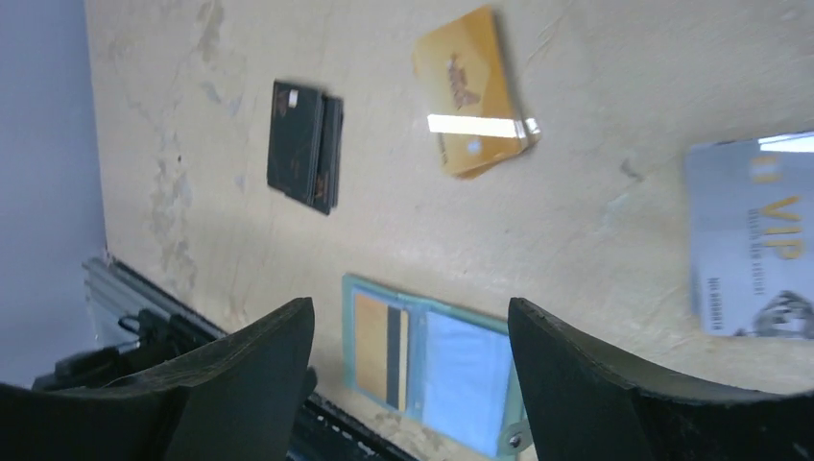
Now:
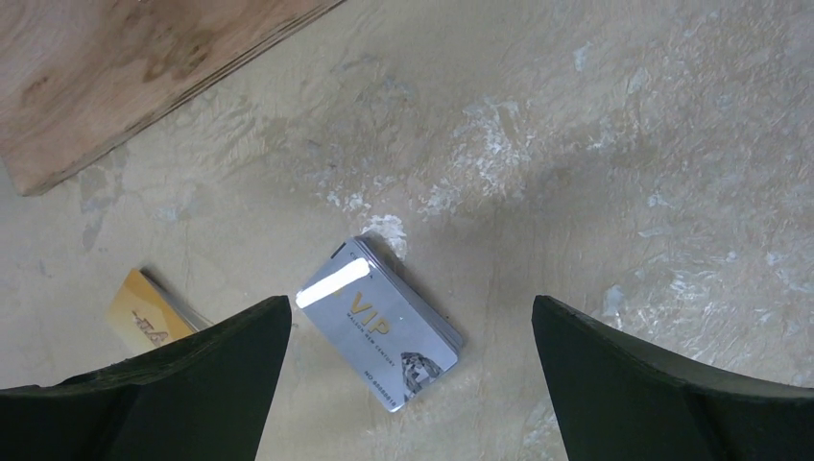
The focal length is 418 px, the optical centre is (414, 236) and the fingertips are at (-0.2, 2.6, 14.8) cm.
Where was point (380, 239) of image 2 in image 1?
out of view
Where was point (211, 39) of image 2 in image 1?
out of view
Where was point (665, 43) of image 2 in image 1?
out of view
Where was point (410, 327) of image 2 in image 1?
out of view
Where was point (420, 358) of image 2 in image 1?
out of view
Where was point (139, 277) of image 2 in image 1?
[486, 17]
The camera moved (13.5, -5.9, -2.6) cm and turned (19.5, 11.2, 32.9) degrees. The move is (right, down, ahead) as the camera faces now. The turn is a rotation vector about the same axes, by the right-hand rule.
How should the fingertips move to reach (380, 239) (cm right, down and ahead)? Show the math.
Same point in image 1: out of view, so can't triangulate
Depth ~ 23.7 cm
Right of the camera = (x - centre x) * depth / focal length = (380 - 414) * 23.7 / 418 = -1.9 cm
Down from the camera = (y - centre y) * depth / focal length = (239 - 236) * 23.7 / 418 = 0.2 cm
From the fingertips = (right, down, depth) - fingertips = (-1.9, 0.2, 23.7) - (-0.2, 2.6, 14.8) = (-1.7, -2.4, 8.9) cm
Between the fingers? no
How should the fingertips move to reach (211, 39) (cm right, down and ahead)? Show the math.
Same point in image 1: out of view, so can't triangulate
Depth ~ 23.9 cm
Right of the camera ~ -11.8 cm
Down from the camera ~ -11.4 cm
From the fingertips = (right, down, depth) - fingertips = (-11.8, -11.4, 23.9) - (-0.2, 2.6, 14.8) = (-11.6, -14.0, 9.1) cm
Between the fingers? no
